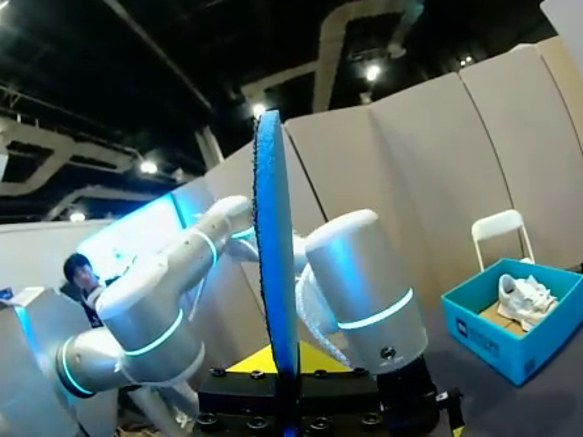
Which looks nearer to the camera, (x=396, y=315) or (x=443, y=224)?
(x=396, y=315)

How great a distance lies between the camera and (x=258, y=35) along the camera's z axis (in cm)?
343.0

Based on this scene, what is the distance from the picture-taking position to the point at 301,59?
4214 millimetres

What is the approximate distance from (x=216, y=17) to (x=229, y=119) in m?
2.283

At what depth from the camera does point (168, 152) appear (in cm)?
493.0

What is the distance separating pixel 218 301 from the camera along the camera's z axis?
205.1cm

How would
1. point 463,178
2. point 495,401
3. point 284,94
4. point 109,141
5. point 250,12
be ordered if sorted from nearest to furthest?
point 495,401, point 463,178, point 250,12, point 109,141, point 284,94

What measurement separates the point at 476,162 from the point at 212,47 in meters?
3.602

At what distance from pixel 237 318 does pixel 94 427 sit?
5.926 ft

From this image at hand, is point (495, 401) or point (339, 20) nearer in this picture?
point (495, 401)

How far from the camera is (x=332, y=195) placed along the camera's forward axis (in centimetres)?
173.5

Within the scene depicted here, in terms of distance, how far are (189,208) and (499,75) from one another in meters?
2.645

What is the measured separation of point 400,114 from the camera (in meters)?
1.855

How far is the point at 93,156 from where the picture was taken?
3.863m

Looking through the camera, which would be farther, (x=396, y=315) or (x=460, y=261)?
(x=460, y=261)

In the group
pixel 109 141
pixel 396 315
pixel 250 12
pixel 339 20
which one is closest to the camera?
pixel 396 315

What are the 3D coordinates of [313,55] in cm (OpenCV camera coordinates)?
(38.3, -285.1, 419.6)

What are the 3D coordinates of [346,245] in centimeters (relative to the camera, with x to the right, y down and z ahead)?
(5.6, 2.7, 27.7)

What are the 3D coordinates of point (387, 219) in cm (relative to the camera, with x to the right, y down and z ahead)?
(66.3, -0.3, 183.9)

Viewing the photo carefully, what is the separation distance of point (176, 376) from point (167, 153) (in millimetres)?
5358

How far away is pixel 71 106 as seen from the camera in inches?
108.67

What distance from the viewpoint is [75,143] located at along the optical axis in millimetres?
3345

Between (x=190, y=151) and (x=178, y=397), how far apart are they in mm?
4674
